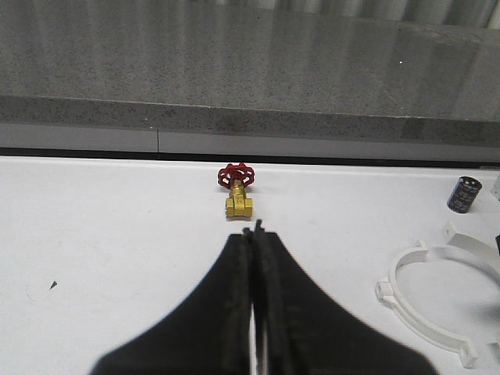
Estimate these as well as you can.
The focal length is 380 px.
By my estimate, the red-handled brass valve at (x=235, y=177) is 20.9 in from the camera.
The span of the black cylinder at (x=467, y=187) along its longest direction is 2.1 in.
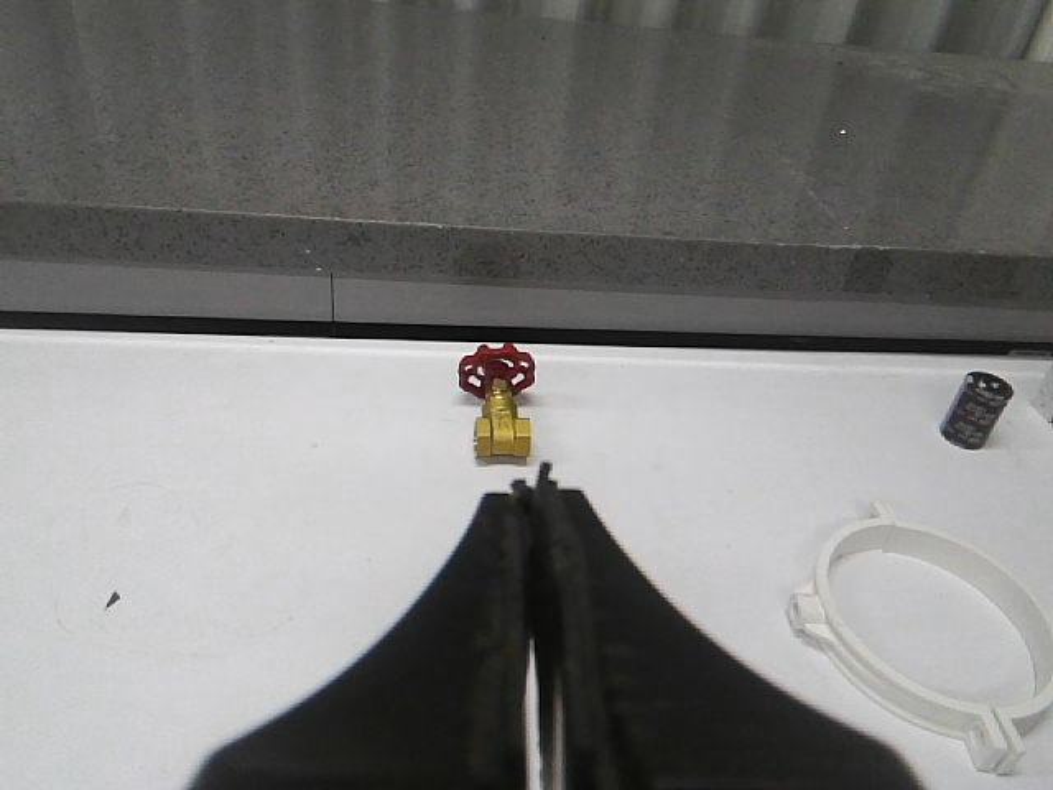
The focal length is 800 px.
By my estimate, the black cylinder at (x=984, y=394) is 20.9 in from the camera.
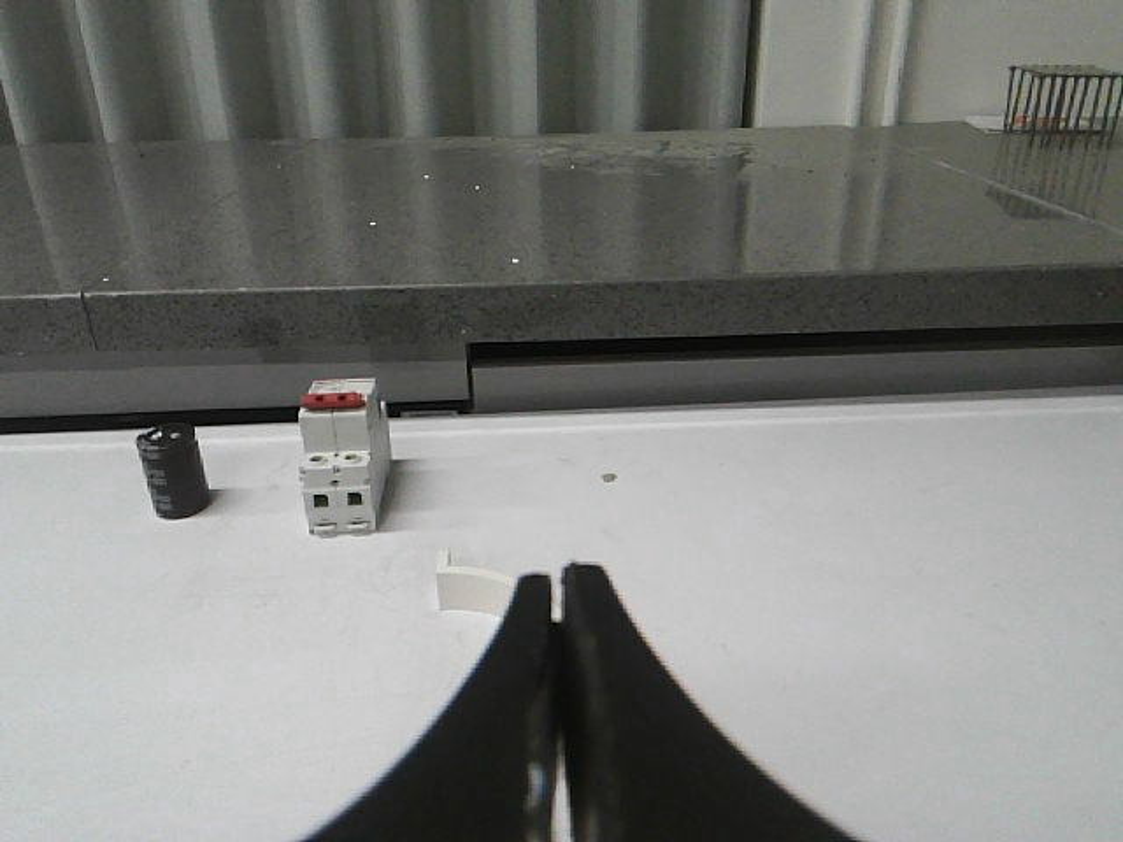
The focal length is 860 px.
By my estimate, the black cylinder at (x=169, y=448) is 18.1 in from the camera.
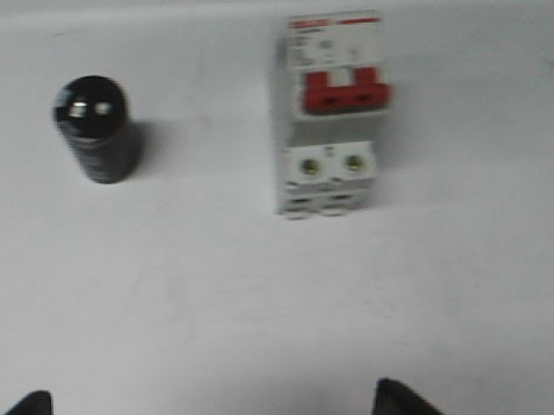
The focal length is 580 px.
By my estimate, the black cylinder at (x=92, y=119) is 9.1 in from the camera.
